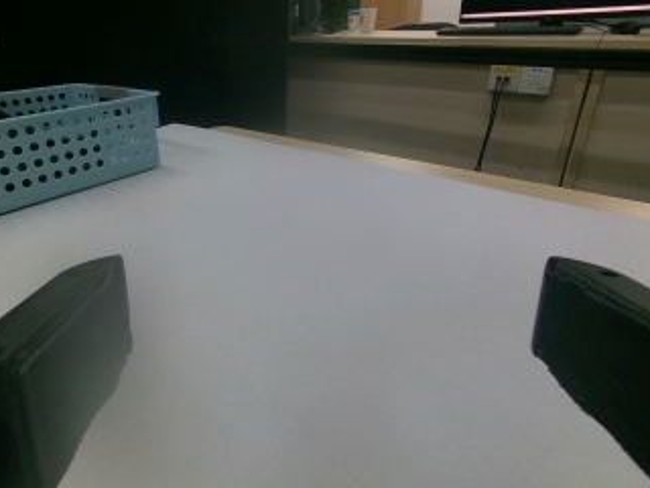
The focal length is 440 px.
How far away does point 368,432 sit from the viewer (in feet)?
0.63

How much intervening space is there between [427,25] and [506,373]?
1739 millimetres

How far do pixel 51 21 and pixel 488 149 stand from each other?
4.078 feet

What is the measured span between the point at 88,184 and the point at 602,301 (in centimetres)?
47.0

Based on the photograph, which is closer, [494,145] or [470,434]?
[470,434]

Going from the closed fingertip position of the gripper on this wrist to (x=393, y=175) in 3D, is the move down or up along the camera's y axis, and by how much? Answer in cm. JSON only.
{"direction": "up", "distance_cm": 7.8}

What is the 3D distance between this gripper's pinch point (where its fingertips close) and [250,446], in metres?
0.11

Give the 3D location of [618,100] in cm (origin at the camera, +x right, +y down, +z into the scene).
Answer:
(79.4, -39.0, 126.0)

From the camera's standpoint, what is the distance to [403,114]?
155.6 cm

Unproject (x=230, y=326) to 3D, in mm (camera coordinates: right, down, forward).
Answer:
(-55, 48, 252)

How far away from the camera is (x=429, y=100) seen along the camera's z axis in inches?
58.76

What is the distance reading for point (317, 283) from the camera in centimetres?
29.3

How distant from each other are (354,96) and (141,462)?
62.40 inches

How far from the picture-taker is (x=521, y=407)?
204mm

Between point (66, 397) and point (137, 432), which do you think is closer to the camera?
point (66, 397)

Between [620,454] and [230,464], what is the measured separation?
0.509 feet

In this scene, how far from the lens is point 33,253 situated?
0.33 meters

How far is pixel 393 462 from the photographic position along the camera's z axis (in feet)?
0.58

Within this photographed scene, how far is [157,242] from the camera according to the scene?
34.2cm

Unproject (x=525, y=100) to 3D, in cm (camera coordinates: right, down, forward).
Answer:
(59.0, -42.6, 135.7)

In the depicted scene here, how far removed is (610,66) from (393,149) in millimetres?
666

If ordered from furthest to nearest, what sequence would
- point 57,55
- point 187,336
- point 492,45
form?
point 492,45 > point 57,55 > point 187,336

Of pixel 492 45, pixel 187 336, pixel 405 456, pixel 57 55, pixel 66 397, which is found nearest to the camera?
pixel 66 397

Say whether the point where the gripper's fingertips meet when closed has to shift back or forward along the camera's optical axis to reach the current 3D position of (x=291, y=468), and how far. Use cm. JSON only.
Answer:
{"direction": "forward", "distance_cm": 6.2}

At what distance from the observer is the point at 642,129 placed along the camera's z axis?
4.136ft

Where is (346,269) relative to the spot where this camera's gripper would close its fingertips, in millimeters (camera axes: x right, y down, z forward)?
(14, 11, 196)

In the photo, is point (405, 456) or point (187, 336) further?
point (187, 336)
